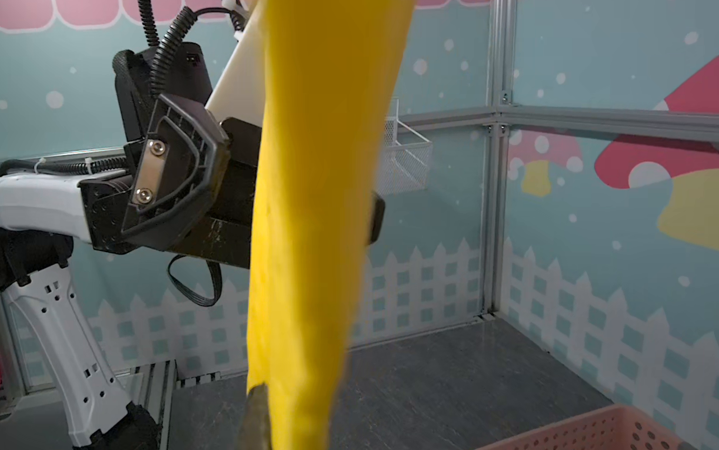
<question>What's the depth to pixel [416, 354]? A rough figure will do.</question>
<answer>Approximately 33 inches.</answer>
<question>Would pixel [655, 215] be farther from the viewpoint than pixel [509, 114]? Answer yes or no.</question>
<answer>no</answer>
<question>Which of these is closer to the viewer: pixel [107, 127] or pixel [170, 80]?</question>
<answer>Pixel [170, 80] is the nearer one.</answer>
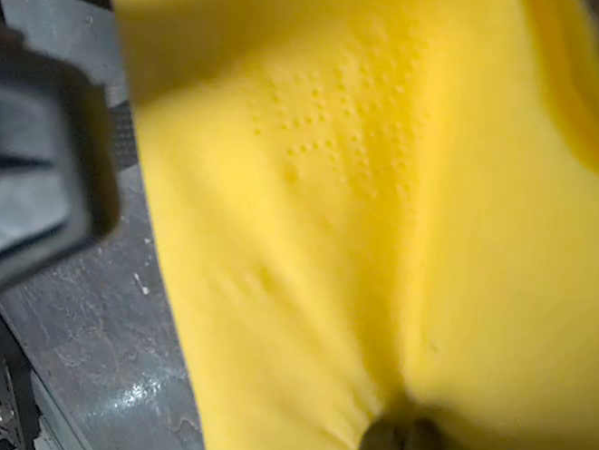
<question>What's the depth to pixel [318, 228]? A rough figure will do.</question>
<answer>Approximately 4 inches.</answer>
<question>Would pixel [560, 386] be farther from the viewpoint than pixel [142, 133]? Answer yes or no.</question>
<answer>no</answer>
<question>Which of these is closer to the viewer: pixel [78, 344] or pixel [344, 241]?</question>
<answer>Pixel [344, 241] is the nearer one.</answer>
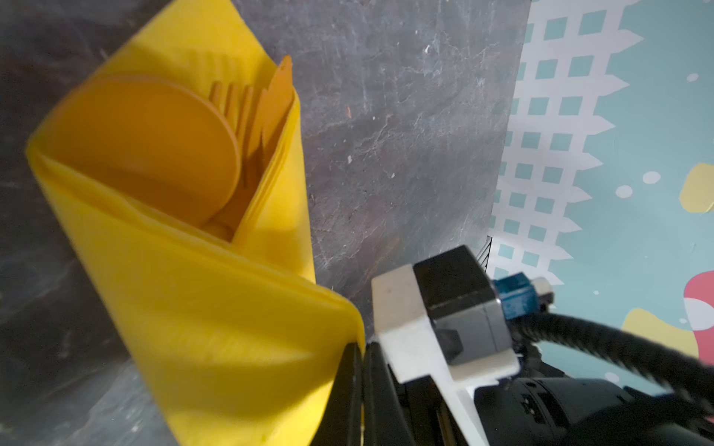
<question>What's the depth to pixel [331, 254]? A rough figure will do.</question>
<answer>Approximately 6 inches.</answer>
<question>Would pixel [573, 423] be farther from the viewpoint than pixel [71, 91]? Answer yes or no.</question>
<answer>yes</answer>
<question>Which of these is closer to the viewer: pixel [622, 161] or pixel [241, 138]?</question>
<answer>Pixel [241, 138] is the nearer one.</answer>
